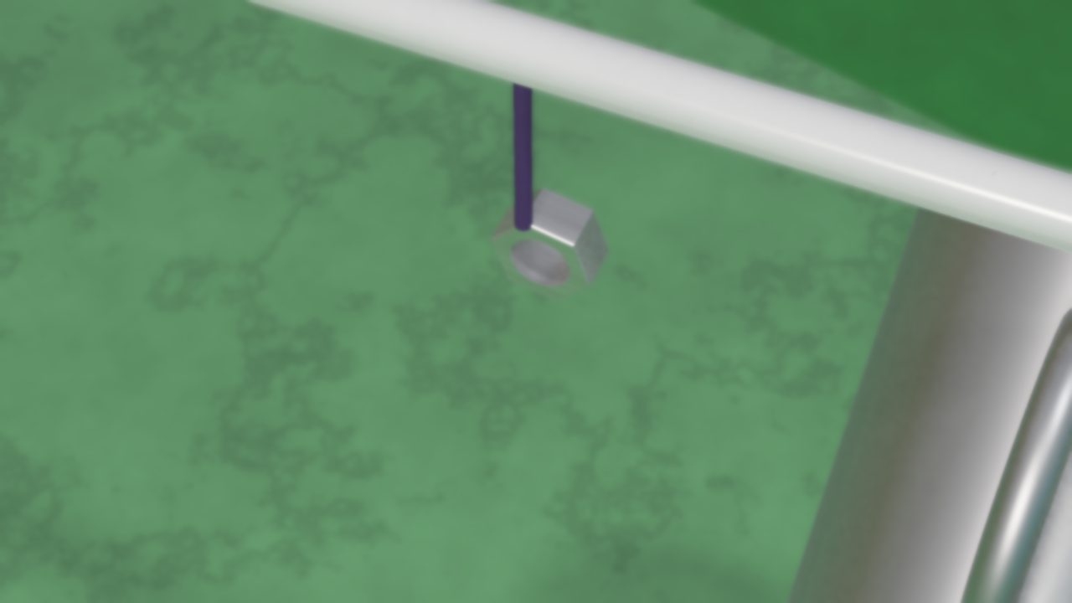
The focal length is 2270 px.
Q1. i need the depth for the spot at (1040, 354)
I need it in mm.
A1. 430 millimeters.

Q2. Please report the distance between the lens and the spot at (681, 103). I need it in mm.
A2. 397 millimeters.

Q3. Let me know the depth of the spot at (443, 311). I need it in mm.
A3. 868 millimeters.

Q4. Where along the depth axis is the spot at (932, 11), counting from the camera (mm)?
A4. 1905 millimeters.

Q5. I'm trying to tell which is farther from the camera, the spot at (424, 296) or the spot at (940, 584).
A5. The spot at (424, 296).

Q6. How far from the camera would you say the spot at (33, 330) is (mm)?
A6. 862 millimeters.

Q7. The spot at (443, 311) and the spot at (33, 330): distance (mm)?
A7. 156 millimeters.

